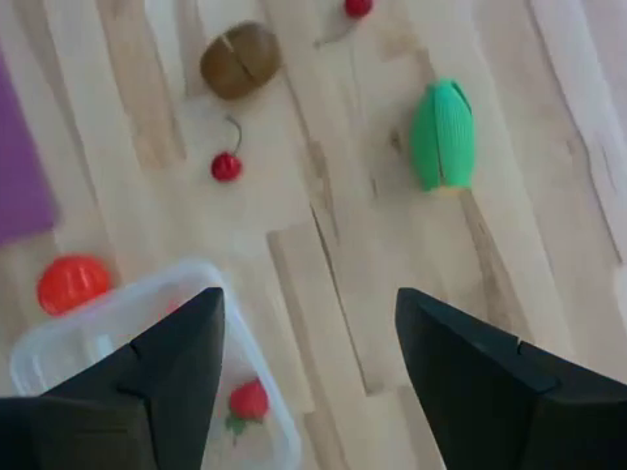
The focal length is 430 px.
To start with the rightmost of the two items in the image, which should the arm pick up, the green oblong toy vegetable located at [442, 141] or the red strawberry located at [247, 400]?
The green oblong toy vegetable
Which one, the green oblong toy vegetable located at [442, 141] or the red strawberry located at [247, 400], is not the leftmost of the two?
The green oblong toy vegetable
